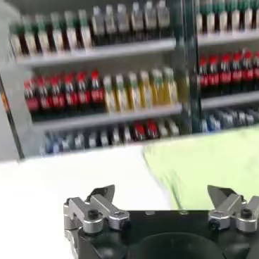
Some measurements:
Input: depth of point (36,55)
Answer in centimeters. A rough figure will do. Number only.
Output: 128
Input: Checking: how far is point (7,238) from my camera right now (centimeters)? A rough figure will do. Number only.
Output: 36
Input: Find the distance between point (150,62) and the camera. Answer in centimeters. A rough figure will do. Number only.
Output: 156
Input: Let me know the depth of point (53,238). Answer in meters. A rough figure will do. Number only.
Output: 0.35
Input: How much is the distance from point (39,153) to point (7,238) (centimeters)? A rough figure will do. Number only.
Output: 113
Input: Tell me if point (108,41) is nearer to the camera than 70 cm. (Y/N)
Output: N
